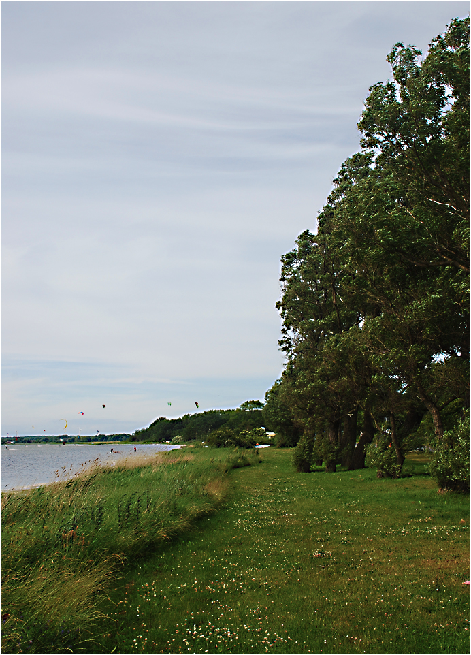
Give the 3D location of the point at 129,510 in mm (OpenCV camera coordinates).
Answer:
(-2760, 4783, 11102)

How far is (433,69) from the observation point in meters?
13.7

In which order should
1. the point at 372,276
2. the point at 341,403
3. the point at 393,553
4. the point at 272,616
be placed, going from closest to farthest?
the point at 272,616 → the point at 393,553 → the point at 372,276 → the point at 341,403

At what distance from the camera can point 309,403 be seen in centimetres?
2848

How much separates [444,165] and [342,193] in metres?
13.2

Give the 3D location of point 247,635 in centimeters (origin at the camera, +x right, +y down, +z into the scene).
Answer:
(18, 461, 638)

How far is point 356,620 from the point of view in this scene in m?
6.68

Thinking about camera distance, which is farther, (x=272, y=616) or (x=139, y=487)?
(x=139, y=487)

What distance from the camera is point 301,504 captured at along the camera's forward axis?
54.3 feet

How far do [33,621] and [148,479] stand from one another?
10.8 metres

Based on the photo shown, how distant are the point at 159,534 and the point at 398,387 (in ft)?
40.0

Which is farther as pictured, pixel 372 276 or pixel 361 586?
pixel 372 276

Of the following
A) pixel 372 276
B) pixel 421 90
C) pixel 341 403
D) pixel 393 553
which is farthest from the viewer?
pixel 341 403

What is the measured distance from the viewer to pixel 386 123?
48.9ft

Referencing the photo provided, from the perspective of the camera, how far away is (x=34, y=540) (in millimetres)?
8367

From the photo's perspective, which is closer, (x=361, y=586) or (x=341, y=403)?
(x=361, y=586)

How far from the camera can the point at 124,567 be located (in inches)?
369

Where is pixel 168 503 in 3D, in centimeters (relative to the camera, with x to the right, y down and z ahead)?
(-207, 542, 1312)

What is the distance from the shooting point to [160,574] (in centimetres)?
903

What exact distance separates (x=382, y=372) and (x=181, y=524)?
10.9 metres

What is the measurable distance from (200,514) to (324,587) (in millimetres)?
7036

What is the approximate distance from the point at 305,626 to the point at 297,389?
70.1 feet

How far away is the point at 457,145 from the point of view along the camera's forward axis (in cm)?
1340
